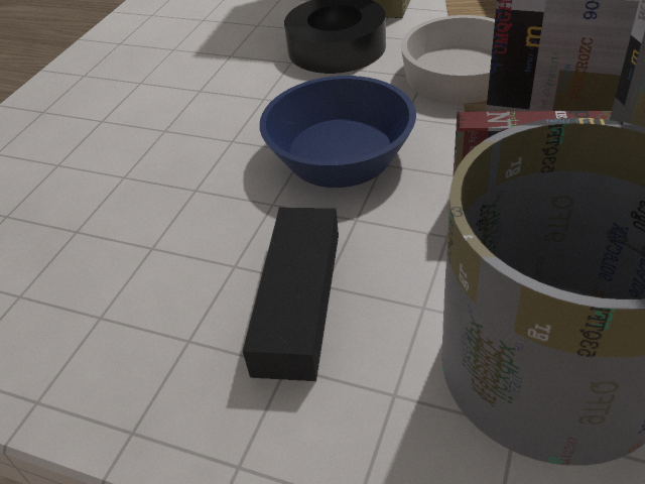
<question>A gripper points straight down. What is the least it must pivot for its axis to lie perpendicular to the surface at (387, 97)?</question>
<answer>64°</answer>
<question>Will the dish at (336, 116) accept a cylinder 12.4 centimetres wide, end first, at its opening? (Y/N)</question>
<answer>N</answer>
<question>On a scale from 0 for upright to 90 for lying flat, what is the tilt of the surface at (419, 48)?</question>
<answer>9°</answer>
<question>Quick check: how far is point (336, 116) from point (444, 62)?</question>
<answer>7.8 centimetres</answer>
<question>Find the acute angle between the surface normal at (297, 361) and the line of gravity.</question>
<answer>90°</answer>
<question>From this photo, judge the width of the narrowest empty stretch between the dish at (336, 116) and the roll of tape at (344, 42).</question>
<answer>4.0 centimetres</answer>
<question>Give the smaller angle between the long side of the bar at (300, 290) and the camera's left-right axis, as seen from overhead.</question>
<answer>83°</answer>
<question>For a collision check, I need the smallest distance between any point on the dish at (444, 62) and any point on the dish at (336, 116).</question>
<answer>2.4 centimetres</answer>
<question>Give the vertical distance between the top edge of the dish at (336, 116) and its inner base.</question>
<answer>1.8 centimetres</answer>
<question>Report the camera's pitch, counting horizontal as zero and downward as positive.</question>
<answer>44°</answer>
